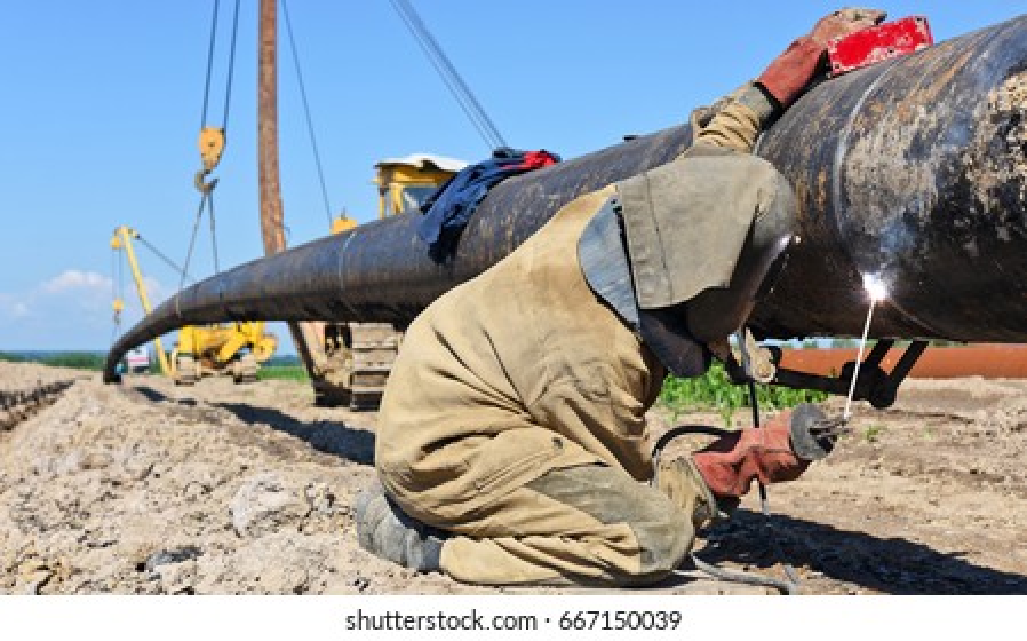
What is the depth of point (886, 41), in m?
3.219
